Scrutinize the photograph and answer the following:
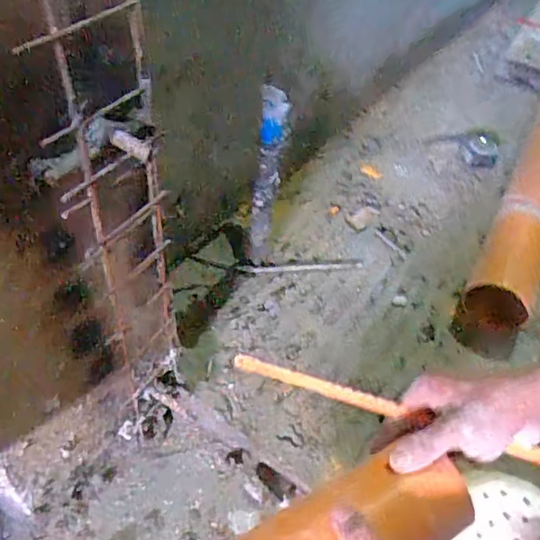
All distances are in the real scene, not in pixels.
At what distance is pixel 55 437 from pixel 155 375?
119 mm

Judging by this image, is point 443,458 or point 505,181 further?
point 505,181

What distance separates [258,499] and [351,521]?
21.6 centimetres

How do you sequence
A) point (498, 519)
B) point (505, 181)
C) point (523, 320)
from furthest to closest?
point (505, 181)
point (523, 320)
point (498, 519)

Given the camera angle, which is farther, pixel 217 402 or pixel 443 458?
pixel 217 402

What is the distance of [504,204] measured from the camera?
93.7 cm

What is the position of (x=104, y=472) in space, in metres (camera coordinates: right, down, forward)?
(-0.175, 0.212, 0.578)

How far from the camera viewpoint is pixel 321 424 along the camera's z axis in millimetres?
603

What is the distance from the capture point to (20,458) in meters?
0.567

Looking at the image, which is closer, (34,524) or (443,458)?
(443,458)

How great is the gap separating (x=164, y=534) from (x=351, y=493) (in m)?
0.233

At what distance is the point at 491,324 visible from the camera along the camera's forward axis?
2.398ft

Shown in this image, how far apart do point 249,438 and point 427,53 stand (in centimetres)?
103.8

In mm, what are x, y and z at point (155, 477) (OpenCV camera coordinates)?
(-123, 220, 585)

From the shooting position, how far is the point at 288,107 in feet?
1.862

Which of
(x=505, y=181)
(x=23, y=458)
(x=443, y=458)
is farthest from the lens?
(x=505, y=181)

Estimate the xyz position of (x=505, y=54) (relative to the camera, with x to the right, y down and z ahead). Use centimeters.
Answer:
(55.3, -50.7, 120.7)

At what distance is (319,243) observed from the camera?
0.909 metres

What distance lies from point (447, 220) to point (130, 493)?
67.3cm

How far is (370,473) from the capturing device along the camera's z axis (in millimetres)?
444

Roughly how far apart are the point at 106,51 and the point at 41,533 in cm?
47.9

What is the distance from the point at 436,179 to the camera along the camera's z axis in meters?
0.933

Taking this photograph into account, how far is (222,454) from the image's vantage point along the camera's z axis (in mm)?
602
